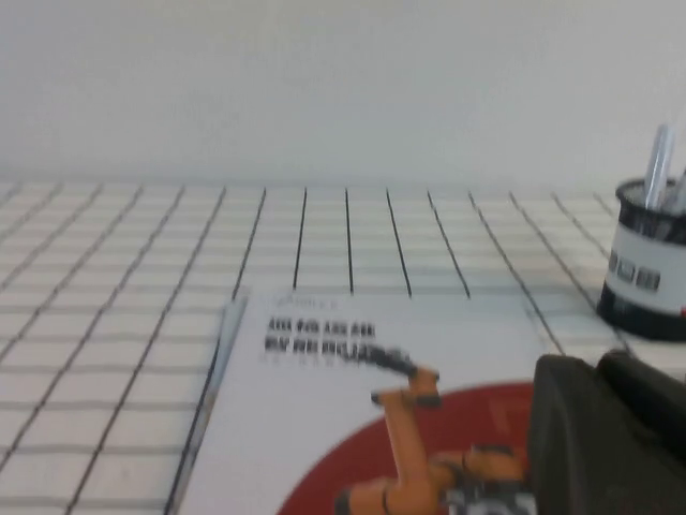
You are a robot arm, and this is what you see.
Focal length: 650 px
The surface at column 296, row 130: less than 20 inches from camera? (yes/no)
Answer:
No
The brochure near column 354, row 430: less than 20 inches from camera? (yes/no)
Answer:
Yes
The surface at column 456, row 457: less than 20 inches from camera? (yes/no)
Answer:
Yes
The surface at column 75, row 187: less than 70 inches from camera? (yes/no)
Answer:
Yes
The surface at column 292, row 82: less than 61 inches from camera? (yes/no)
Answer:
Yes
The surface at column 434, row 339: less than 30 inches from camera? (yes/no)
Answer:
Yes
